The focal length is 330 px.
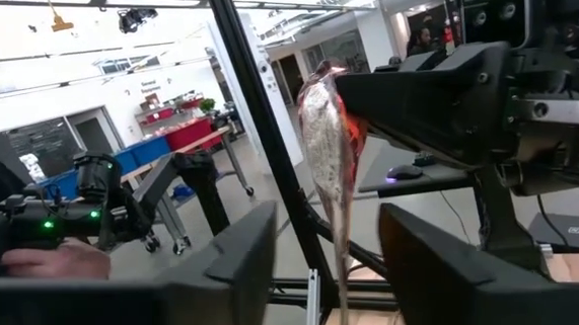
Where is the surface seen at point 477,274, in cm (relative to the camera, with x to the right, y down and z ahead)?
(3.5, 2.1, 6.1)

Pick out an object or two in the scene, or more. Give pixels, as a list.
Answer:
- packet (331, 153)

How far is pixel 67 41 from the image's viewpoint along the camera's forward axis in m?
4.127

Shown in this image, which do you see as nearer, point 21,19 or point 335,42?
point 21,19

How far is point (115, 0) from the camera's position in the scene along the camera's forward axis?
8.863 feet

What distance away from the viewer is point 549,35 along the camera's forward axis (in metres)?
0.165

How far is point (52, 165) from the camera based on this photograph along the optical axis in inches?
164.98

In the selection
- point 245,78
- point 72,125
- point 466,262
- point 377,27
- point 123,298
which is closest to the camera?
point 123,298

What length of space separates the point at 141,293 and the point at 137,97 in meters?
5.539

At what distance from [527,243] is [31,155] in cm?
498.0

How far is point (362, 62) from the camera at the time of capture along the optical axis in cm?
563.1

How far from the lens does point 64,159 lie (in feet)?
14.089

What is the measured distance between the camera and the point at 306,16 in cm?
555.0

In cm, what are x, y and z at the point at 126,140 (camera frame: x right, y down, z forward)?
(-239.3, -32.9, 488.3)

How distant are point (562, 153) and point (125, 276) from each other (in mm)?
3619

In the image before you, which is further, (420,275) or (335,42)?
(335,42)

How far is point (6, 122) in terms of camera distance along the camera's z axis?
3.948 meters
